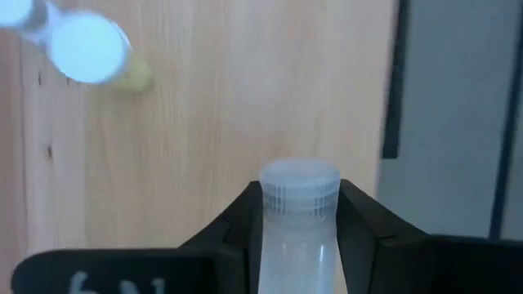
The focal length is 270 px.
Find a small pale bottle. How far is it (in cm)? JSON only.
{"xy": [91, 54], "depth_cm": 10.3}
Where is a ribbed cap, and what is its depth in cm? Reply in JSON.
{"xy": [298, 180], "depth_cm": 9.0}
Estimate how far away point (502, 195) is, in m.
1.34
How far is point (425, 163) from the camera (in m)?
1.25
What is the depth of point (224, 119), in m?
0.17
